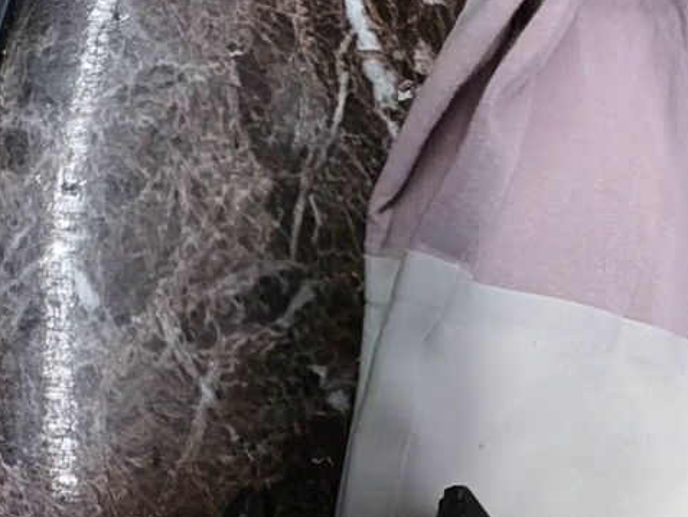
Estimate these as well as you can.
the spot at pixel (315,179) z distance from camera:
4.0 inches
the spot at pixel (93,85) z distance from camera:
3.5 inches
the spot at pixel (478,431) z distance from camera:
4.1 inches
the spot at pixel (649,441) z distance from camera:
4.7 inches
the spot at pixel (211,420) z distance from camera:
3.6 inches
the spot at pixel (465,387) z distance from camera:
4.1 inches
